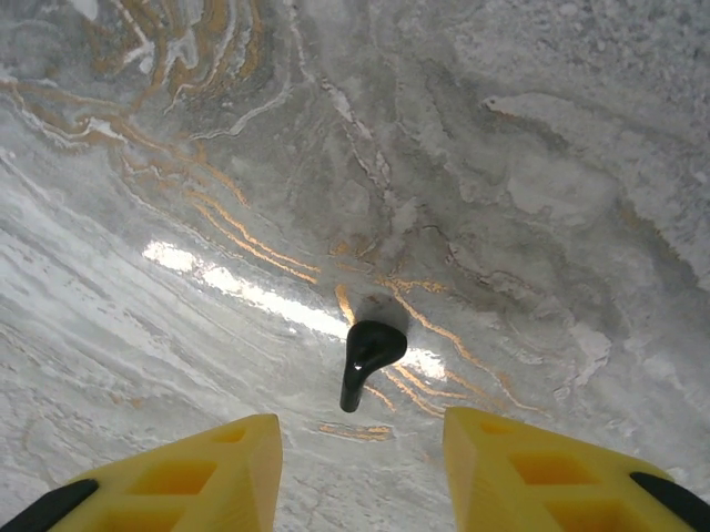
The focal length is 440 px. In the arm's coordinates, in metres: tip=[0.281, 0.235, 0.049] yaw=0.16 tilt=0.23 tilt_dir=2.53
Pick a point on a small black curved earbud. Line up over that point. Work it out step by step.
Small black curved earbud: pixel (375, 346)
Going straight down, the gripper lands at: (376, 368)
Error right in the picture ≈ 0.000 m
Error up in the picture ≈ 0.005 m
Picture right, in the arm's axes = (cos(yaw), sin(yaw)) = (cos(0.16), sin(0.16)) = (0.987, 0.159)
Picture up, in the arm's axes = (-sin(yaw), cos(yaw)) = (-0.159, 0.987)
Move = error right * picture right + error up * picture up = 0.000 * (0.987, 0.159) + 0.005 * (-0.159, 0.987) = (-0.001, 0.005) m
New position = tip + move = (0.281, 0.235) + (-0.001, 0.005) = (0.280, 0.240) m
Distance to move = sqrt((-0.001)^2 + 0.005^2) = 0.005 m
Lined up before the move (within 0.02 m)? 0.005 < 0.02, so yes
